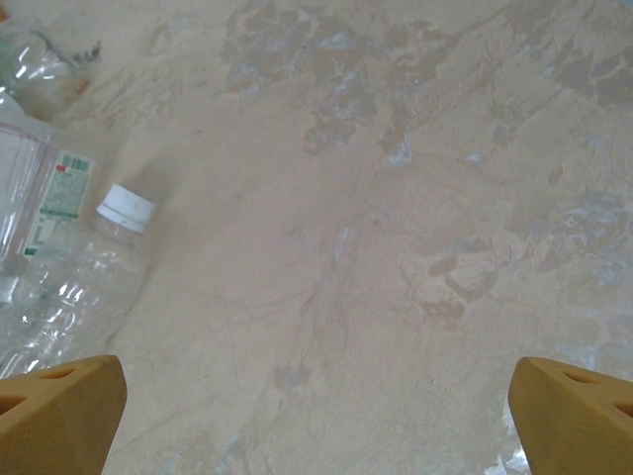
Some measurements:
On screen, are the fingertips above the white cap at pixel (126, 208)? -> No.
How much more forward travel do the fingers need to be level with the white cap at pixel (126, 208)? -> It's 6.0 in.
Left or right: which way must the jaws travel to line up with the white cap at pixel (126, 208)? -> I'd say left.
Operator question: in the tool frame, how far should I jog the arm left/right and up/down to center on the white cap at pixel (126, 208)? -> It's 4.7 in to the left and 0.8 in down in the gripper's frame.
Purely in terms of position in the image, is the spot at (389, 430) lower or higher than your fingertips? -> The spot at (389, 430) is lower in the image.
